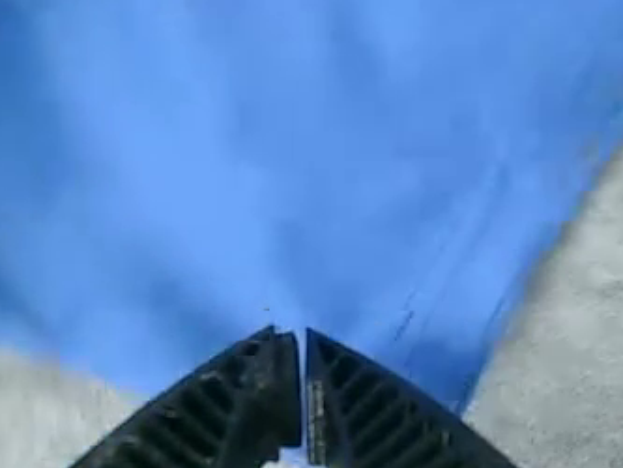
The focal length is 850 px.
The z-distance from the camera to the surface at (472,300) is 19.8 cm.
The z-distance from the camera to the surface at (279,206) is 19.1 cm.
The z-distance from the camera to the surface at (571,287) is 20.0 cm.
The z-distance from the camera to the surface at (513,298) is 20.1 cm.
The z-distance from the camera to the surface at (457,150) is 18.7 cm.
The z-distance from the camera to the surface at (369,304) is 19.7 cm.
